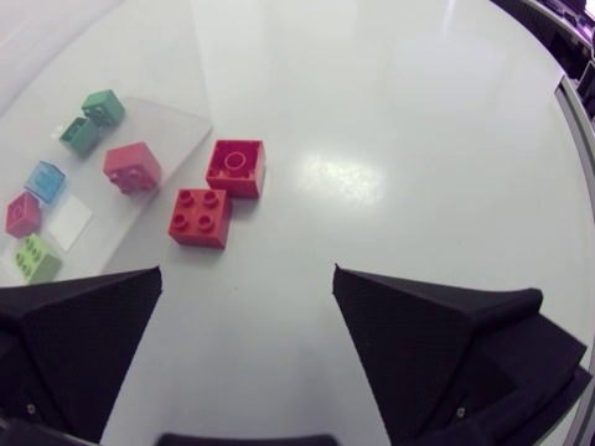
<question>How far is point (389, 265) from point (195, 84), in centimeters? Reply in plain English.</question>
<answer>The distance separating point (389, 265) and point (195, 84) is roughly 17.1cm.</answer>
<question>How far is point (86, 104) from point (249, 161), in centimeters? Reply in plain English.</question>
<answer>The distance separating point (86, 104) and point (249, 161) is roughly 10.8cm.</answer>
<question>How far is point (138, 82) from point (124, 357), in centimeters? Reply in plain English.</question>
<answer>The distance separating point (138, 82) and point (124, 357) is roughly 13.3cm.</answer>
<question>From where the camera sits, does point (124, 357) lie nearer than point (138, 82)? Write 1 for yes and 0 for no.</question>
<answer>1</answer>
